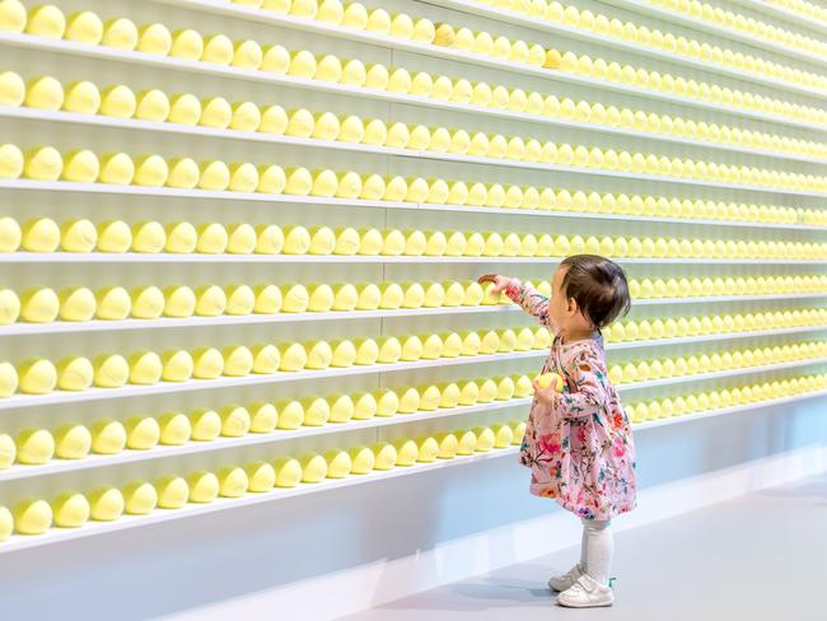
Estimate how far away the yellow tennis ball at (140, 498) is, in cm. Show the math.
Opposite edges: (123, 498), (157, 498)
Physical size ≈ 10.2 cm
Size in the image = 157 - 123 = 34 px
Focal length ≈ 1190 px
Distance = focal length · physical size / size in the image = 1190 · 10.2 / 34 = 357.0 cm
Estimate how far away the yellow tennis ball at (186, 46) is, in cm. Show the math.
Opposite edges: (171, 45), (203, 45)
Physical size ≈ 9.8 cm
Size in the image = 203 - 171 = 32 px
Distance = focal length · physical size / size in the image = 1190 · 9.8 / 32 = 364.4 cm
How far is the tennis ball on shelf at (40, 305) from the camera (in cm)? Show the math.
Opposite edges: (21, 305), (60, 305)
Physical size ≈ 10.6 cm
Size in the image = 60 - 21 = 39 px
Distance = focal length · physical size / size in the image = 1190 · 10.6 / 39 = 323.4 cm
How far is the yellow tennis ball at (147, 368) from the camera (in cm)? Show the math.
Opposite edges: (129, 368), (162, 368)
Physical size ≈ 9.9 cm
Size in the image = 162 - 129 = 33 px
Distance = focal length · physical size / size in the image = 1190 · 9.9 / 33 = 357.0 cm
